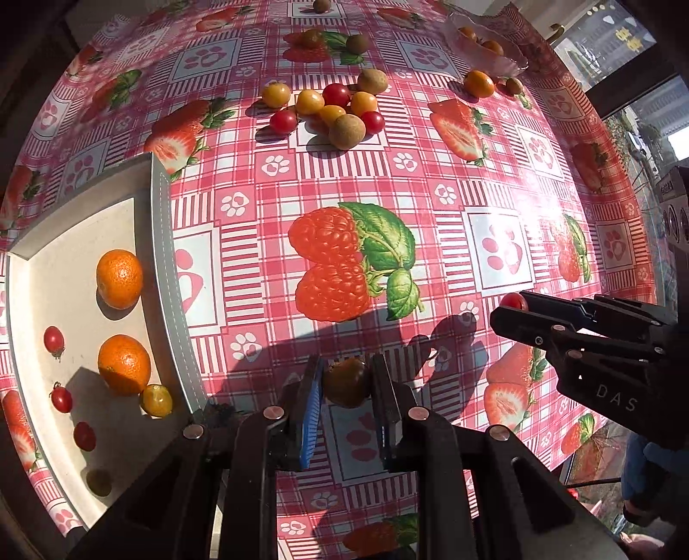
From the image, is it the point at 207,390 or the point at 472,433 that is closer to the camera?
the point at 472,433

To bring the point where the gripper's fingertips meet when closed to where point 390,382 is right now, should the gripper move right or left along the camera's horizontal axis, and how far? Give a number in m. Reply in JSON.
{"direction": "right", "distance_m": 0.017}

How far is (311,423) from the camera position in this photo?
84mm

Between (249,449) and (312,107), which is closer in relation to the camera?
(249,449)

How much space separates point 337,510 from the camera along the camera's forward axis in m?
0.153

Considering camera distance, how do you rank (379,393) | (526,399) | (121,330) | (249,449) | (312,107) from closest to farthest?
(249,449), (379,393), (121,330), (312,107), (526,399)

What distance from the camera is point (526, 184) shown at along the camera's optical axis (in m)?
0.214

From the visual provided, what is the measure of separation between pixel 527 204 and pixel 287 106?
0.241m

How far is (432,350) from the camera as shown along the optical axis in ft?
0.582

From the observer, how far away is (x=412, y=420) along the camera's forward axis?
0.249 feet

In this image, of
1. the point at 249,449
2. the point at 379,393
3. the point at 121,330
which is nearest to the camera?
the point at 249,449

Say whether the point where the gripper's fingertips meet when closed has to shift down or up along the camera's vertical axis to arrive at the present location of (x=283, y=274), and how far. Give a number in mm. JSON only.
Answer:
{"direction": "up", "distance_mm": 47}

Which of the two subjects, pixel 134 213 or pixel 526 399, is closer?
pixel 134 213

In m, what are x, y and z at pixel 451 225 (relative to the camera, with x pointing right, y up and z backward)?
(0.082, 0.053, -0.190)

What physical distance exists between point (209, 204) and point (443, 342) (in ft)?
0.631

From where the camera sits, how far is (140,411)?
13.3 cm

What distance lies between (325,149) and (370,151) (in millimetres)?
35

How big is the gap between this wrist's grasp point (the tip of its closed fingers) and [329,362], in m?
0.037

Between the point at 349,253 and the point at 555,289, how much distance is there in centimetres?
21.2

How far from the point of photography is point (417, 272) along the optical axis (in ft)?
0.593

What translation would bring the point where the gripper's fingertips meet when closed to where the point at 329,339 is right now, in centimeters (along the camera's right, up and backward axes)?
(-1.1, 0.6, -3.6)

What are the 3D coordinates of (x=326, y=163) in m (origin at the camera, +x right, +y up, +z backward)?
(-0.015, 0.095, -0.177)

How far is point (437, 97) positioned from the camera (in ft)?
0.672

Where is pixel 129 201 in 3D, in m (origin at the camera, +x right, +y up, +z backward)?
(-0.168, 0.072, -0.146)

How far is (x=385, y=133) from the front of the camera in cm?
18.9

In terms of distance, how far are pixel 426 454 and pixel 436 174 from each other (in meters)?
0.200

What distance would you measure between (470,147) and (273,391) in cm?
26.1
